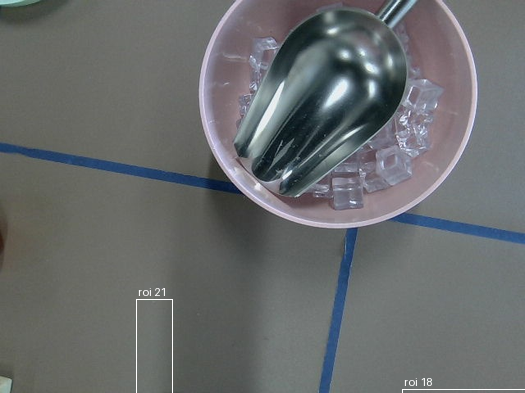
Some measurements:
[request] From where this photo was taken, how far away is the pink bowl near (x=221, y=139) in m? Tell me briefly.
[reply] About 0.299 metres from the camera.
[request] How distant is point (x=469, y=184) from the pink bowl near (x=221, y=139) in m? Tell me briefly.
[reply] ~0.240 metres
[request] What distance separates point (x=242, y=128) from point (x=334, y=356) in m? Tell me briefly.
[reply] Somewhere around 0.233 metres.
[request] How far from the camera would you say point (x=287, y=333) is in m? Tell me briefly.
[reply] About 0.367 metres.
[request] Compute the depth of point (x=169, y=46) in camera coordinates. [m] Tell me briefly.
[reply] Somewhere near 0.382 metres.
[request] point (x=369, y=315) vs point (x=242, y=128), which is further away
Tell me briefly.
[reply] The more distant is point (x=369, y=315).
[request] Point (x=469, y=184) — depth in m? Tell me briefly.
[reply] Looks like 0.360 metres.
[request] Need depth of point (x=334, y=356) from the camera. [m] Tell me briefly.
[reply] Depth: 0.364 metres.
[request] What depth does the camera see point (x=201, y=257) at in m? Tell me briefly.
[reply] Estimated at 0.374 metres.
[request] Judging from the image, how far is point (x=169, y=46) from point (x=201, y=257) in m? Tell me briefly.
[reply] Estimated: 0.215 metres.
